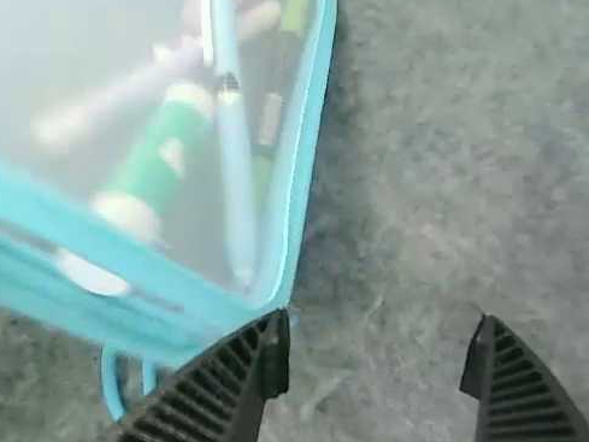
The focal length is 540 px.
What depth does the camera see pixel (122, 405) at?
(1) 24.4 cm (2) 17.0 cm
(1) 24.4 cm
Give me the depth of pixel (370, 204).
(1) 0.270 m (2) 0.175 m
(1) 0.270 m
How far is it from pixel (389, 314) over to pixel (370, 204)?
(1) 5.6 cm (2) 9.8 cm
(1) 5.6 cm
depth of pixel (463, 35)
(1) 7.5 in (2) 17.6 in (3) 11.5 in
(3) 11.5 in
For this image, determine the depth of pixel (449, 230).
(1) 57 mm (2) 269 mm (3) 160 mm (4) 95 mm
(2) 269 mm
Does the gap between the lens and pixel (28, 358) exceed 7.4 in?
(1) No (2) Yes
(2) Yes
